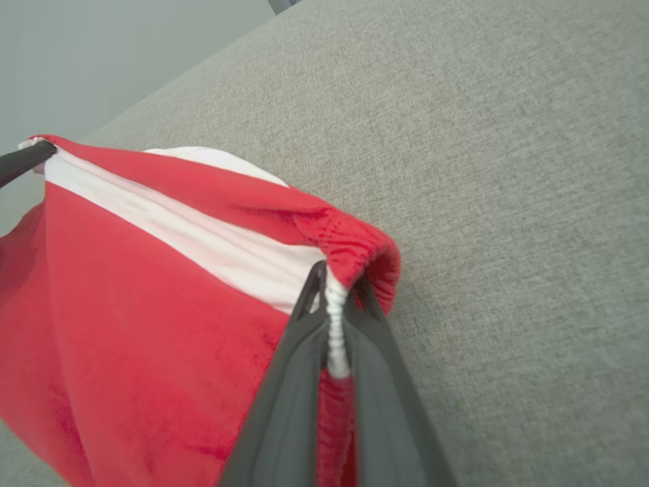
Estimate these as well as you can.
Input: How far off is the garment at 128,291 from whoever took this picture? No need to be exact. Spell it out.
Output: One hundred seventy-three millimetres
Input: distance between the garment at 128,291 and the surface at 121,377? No need to be exact. Spell it out.
Output: Forty-four millimetres
Input: distance from camera to the surface at 624,458? No need to be exact. Spell it out.
Output: Eighty-three millimetres
Input: Let me check the distance from the surface at 529,428 to the surface at 624,458. No need to be exact. Spell it out.
Output: Twenty-three millimetres
Input: So which is further, the surface at 562,403 or the surface at 121,377?
Output: The surface at 121,377
Input: How do the surface at 53,19 and the surface at 529,428 compare, which is closer to the camera?
Output: The surface at 529,428
